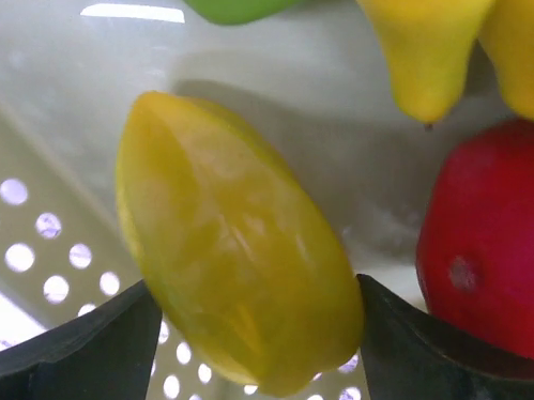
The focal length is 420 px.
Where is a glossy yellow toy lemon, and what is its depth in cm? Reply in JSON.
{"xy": [243, 261], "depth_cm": 9.8}
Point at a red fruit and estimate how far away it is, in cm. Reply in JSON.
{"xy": [514, 263], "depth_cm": 8.3}
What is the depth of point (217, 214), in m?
0.097
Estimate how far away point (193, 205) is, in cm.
9.8
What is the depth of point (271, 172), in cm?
10.3
